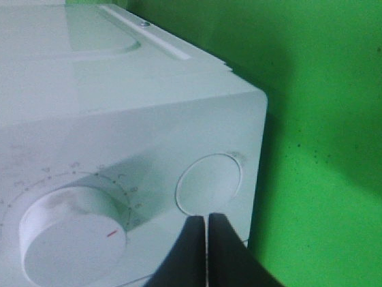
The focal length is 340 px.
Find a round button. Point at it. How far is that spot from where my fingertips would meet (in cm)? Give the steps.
Where the fingertips would meet: pixel (199, 239), depth: about 12.0 cm
Round button: pixel (208, 182), depth: about 15.5 cm
Forward = object depth - fingertip depth = 15.5 - 12.0 = 3.5 cm
Right of the fingertips: about 0.4 cm
Down from the fingertips: about -1.7 cm
Total distance = sqrt(forward^2 + right^2 + down^2) = sqrt(3.5^2 + 0.4^2 + (-1.7)^2) = 3.9 cm
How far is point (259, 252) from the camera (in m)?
0.208
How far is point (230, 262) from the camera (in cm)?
8.5
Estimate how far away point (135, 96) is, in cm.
14.0
